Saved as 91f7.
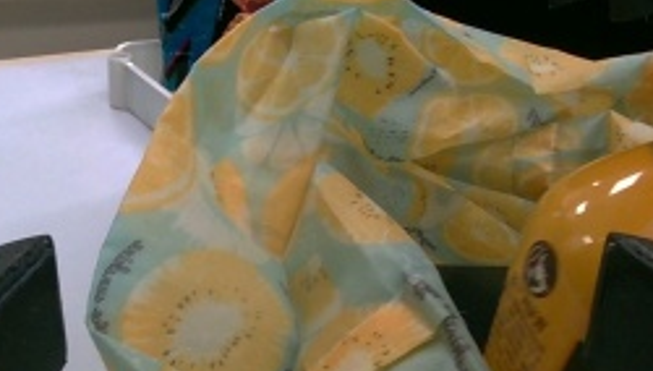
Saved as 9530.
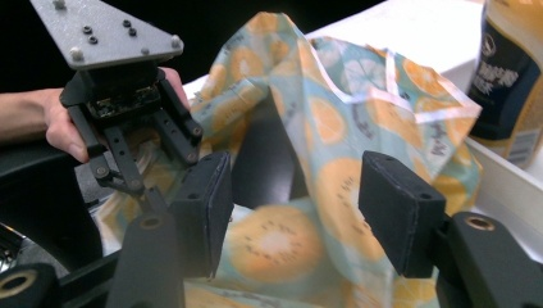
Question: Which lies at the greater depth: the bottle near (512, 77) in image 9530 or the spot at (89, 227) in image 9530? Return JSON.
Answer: {"estimate": "spot at (89, 227) in image 9530"}

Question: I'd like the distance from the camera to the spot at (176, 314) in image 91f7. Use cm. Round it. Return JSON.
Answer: {"estimate_cm": 15}

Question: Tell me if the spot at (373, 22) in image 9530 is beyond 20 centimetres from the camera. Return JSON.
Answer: {"estimate": true}

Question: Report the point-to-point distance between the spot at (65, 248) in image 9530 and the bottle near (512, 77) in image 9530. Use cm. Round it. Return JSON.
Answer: {"estimate_cm": 51}

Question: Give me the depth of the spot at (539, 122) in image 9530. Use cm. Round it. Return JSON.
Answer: {"estimate_cm": 18}

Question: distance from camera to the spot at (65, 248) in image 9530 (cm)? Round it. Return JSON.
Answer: {"estimate_cm": 38}

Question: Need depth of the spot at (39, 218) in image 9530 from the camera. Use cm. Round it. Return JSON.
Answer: {"estimate_cm": 34}

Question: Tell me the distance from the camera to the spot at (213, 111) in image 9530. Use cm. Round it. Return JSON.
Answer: {"estimate_cm": 26}

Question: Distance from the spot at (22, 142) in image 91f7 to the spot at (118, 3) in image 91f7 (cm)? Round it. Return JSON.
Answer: {"estimate_cm": 145}

